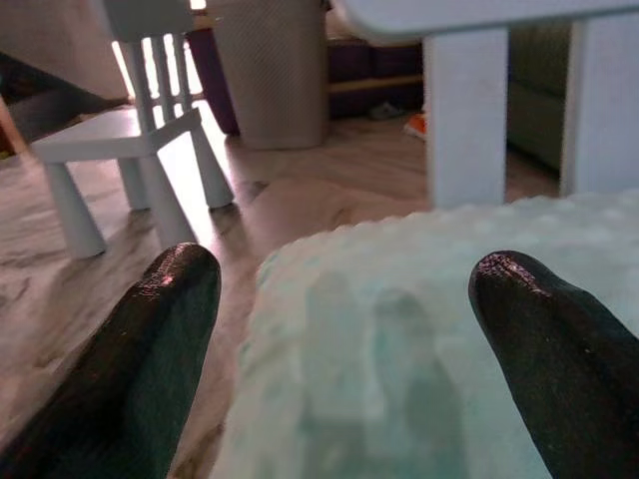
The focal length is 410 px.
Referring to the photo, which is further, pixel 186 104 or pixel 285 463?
pixel 186 104

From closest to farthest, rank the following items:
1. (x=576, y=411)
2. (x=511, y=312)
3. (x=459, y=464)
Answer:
(x=576, y=411), (x=511, y=312), (x=459, y=464)

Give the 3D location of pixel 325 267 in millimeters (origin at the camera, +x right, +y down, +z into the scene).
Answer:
(0, 14, 210)

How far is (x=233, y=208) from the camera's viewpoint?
1.111m

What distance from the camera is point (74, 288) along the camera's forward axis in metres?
0.863

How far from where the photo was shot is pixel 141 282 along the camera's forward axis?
0.081 m

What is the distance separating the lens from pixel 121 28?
2.260 feet

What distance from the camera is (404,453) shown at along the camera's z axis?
0.126 meters

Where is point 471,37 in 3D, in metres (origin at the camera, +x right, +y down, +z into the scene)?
(0.086, -0.119, 0.236)

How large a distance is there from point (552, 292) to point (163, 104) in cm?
92.0

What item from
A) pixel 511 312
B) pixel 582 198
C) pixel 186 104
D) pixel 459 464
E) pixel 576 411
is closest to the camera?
pixel 576 411

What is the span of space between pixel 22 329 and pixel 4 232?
1.629 ft

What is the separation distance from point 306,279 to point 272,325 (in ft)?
0.103

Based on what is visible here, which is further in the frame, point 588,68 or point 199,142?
point 199,142

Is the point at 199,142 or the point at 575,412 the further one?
the point at 199,142

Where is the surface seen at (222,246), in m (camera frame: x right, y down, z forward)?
(-0.239, 0.014, 0.945)

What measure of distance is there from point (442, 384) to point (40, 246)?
1.171m

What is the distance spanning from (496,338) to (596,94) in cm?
23.5

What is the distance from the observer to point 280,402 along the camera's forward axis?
0.501ft

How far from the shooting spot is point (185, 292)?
0.081 m

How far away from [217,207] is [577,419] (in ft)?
3.615

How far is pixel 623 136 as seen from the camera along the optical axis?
0.258m

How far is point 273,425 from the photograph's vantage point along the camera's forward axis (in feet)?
0.482
